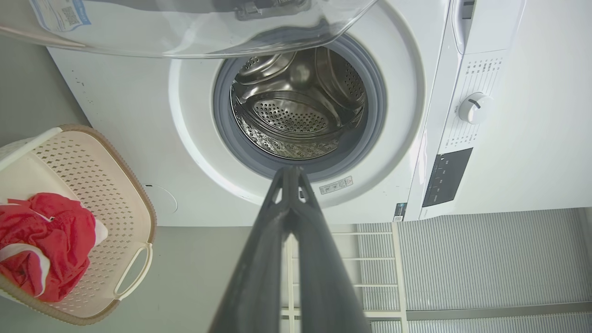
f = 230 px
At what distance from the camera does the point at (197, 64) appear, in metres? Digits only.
0.417
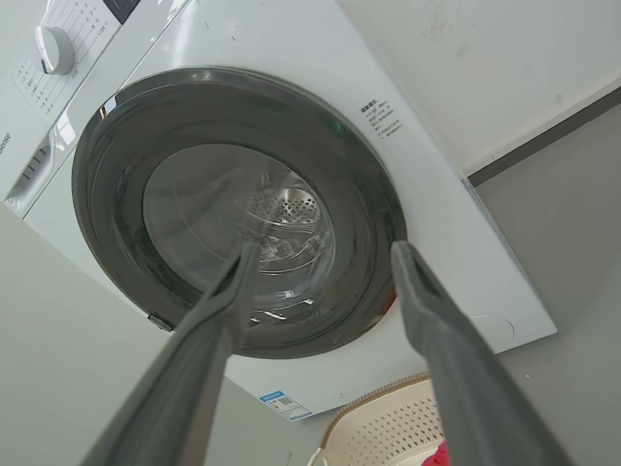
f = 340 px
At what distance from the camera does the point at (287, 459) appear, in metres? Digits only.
0.798
